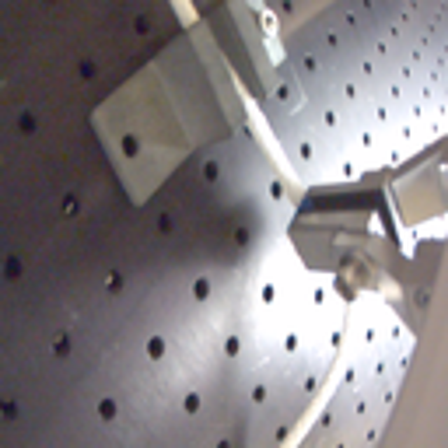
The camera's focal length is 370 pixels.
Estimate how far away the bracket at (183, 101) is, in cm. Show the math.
Physical span ~ 6.3 cm
Edge pixels: (108, 160), (268, 35)
Span in pixels = sqrt((268 - 108)**2 + (160 - 35)**2) = 203 px
Depth = focal length * physical span / span in pixels = 370 * 6.3 / 203 = 11.5 cm
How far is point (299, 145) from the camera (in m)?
0.170
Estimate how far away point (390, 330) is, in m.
0.225
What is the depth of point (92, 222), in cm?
11.6
